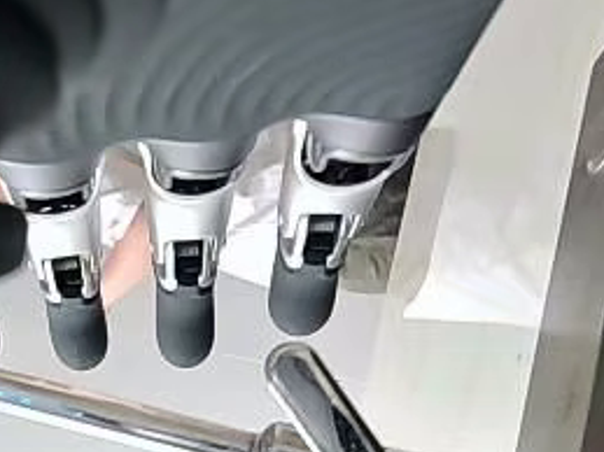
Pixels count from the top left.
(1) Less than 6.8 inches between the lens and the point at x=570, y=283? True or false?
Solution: false
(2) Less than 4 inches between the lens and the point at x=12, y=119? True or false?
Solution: true
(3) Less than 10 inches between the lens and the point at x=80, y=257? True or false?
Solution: true
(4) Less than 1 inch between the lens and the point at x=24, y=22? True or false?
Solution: false
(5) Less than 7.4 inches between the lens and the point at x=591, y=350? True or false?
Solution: false
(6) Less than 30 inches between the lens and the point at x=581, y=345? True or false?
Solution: true
